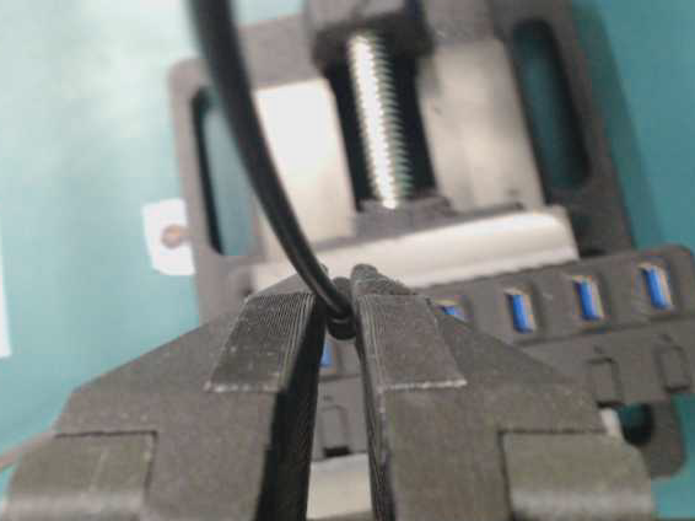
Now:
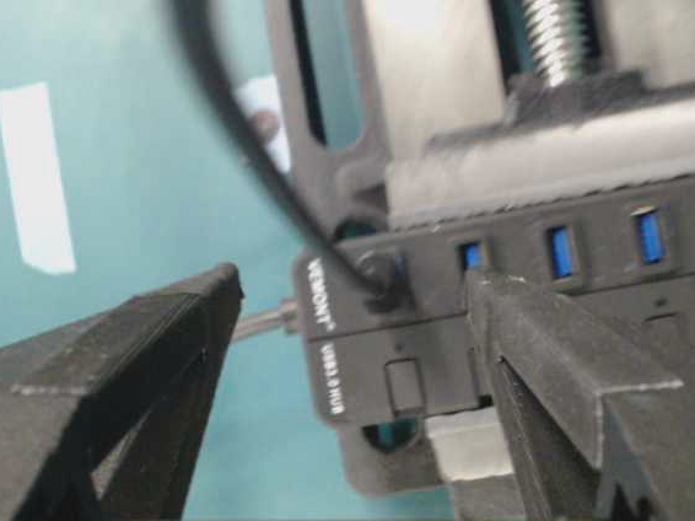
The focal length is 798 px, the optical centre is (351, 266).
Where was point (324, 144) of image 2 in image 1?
[221, 253]
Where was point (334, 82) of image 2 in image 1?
[231, 205]
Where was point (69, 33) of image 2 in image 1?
[16, 163]
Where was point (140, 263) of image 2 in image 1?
[65, 351]
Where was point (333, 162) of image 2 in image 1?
[226, 267]
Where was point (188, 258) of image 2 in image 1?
[106, 347]
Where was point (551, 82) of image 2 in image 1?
[383, 208]
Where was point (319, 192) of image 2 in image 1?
[215, 292]
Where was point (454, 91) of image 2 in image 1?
[318, 213]
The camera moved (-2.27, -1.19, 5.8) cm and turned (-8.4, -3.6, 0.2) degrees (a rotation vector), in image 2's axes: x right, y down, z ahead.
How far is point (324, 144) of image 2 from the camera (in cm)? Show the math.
Match in image 1: (221, 253)
Lens distortion: small
With the camera's turn undone = (221, 253) rotated by (8.4, 3.6, -0.2) degrees = (270, 136)
Shift in x = 270 - 324 = -54 px
Pixels from centre = 270 - 351 = -81 px
Depth = (focal length * move right - pixels from centre * move ahead) / shift = (798 * (-2.27) - (-81) * 5.8) / (-54) = (-1811.46 - (-469.8)) / (-54) = -1341.66 / (-54) = 24.8 cm
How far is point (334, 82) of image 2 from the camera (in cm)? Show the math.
Match in image 1: (231, 205)
Lens distortion: small
With the camera's turn undone = (231, 205) rotated by (8.4, 3.6, -0.2) degrees = (279, 86)
Shift in x = 279 - 334 = -55 px
Pixels from centre = 279 - 351 = -72 px
Depth = (focal length * move right - pixels from centre * move ahead) / shift = (798 * (-2.27) - (-72) * 5.8) / (-55) = (-1811.46 - (-417.6)) / (-55) = -1393.86 / (-55) = 25.3 cm
